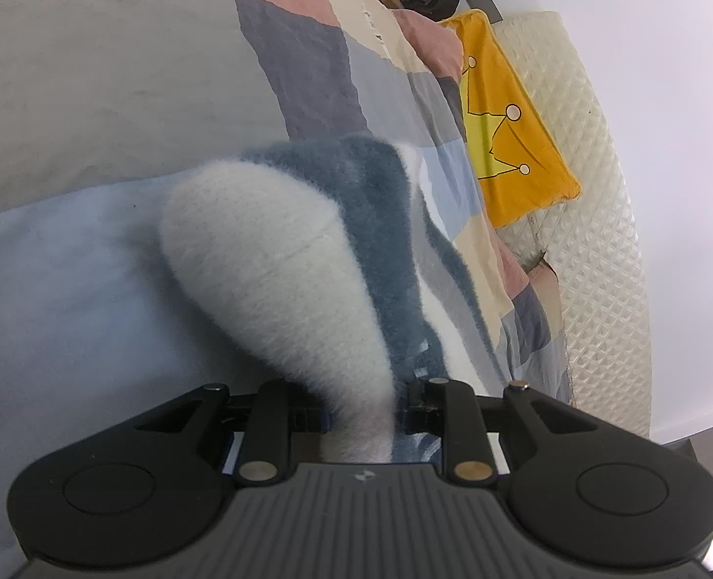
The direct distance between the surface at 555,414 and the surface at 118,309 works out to 0.144 m.
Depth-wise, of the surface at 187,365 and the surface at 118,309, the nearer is the surface at 118,309.
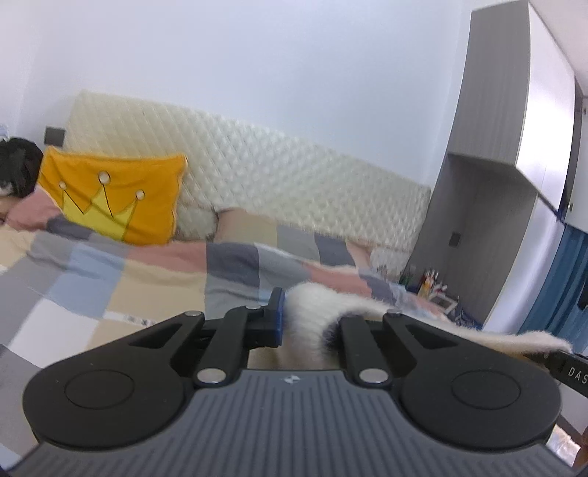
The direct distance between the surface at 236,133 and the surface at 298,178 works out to 0.327 m.
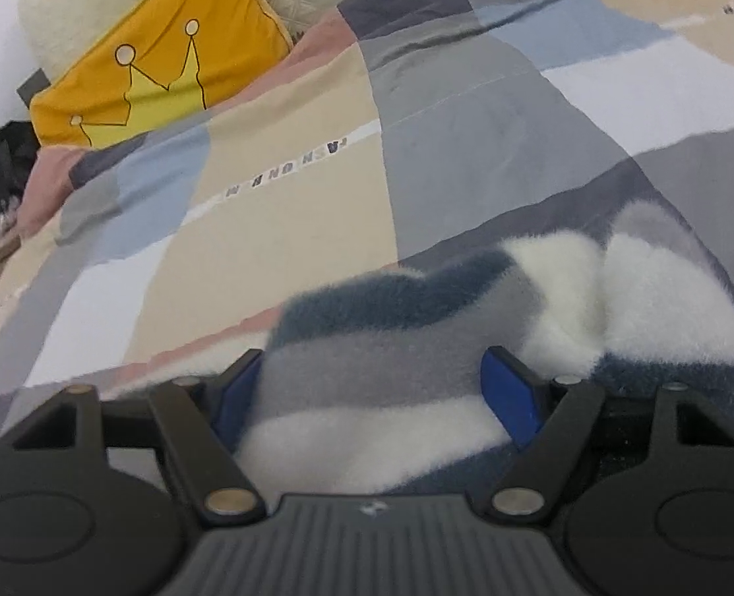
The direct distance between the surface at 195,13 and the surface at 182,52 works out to 0.080 m.
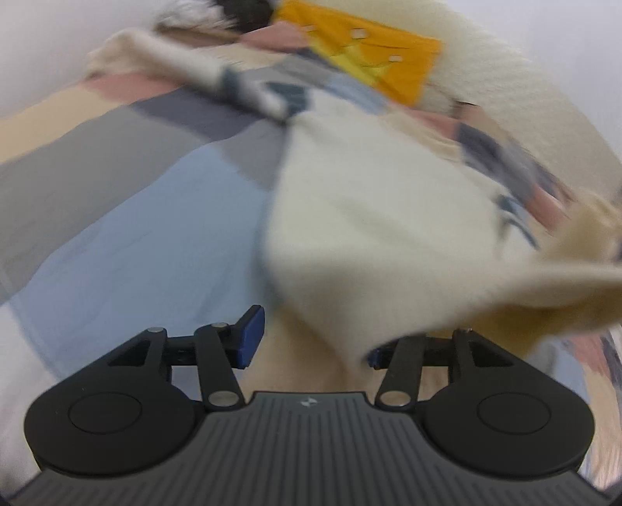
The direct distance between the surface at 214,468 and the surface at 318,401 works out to 0.029 m.
